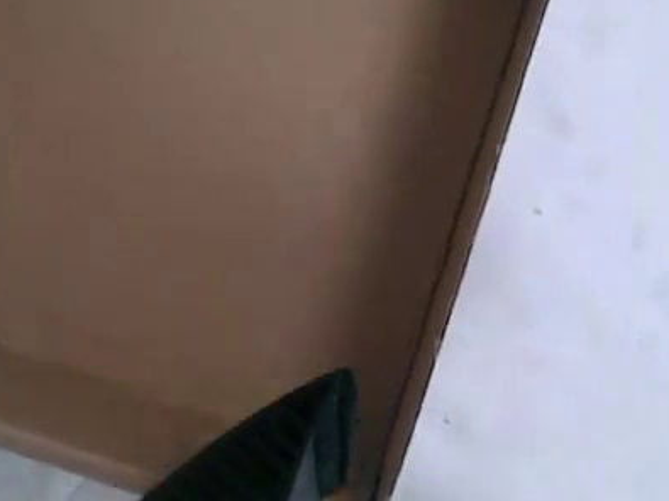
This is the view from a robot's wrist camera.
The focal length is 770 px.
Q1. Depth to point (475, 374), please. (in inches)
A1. 7.3in

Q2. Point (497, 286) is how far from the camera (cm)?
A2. 18.6cm

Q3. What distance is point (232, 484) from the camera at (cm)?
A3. 10.2cm

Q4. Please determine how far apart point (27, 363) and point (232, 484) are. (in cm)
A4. 10.6cm

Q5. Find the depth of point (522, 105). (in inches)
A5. 7.3in

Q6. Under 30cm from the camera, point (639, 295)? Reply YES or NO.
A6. YES

